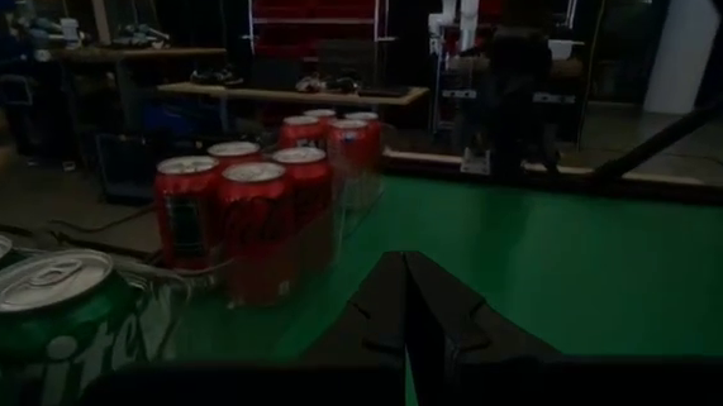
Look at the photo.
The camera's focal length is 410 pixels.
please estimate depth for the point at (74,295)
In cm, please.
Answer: roughly 18.8 cm
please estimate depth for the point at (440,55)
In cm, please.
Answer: roughly 272.2 cm
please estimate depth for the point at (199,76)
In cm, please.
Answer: roughly 301.1 cm
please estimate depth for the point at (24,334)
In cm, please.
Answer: roughly 17.6 cm
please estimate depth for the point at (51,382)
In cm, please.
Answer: roughly 18.2 cm
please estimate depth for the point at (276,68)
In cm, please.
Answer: roughly 279.5 cm
